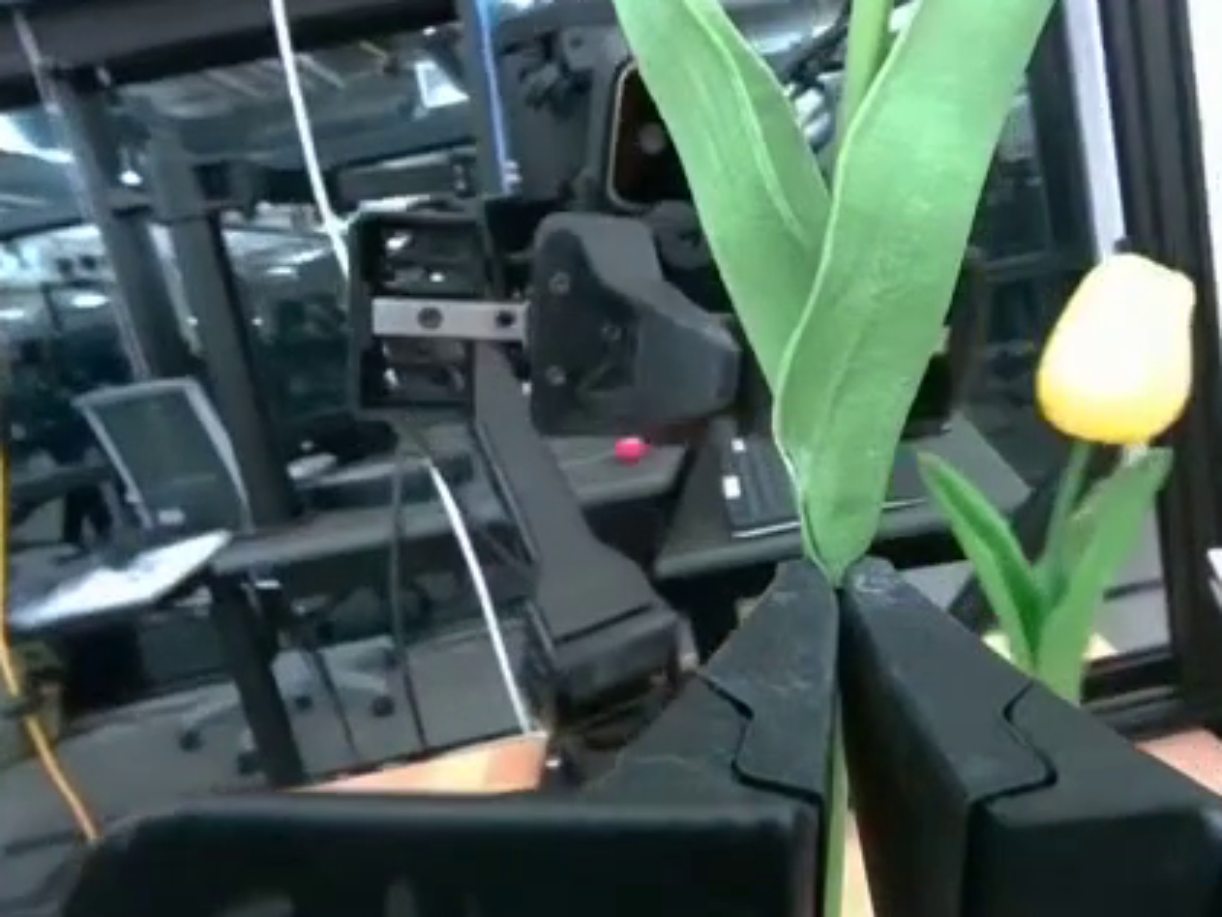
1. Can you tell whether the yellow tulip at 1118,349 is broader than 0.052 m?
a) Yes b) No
b) No
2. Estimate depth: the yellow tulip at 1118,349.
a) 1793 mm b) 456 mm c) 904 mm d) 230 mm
d) 230 mm
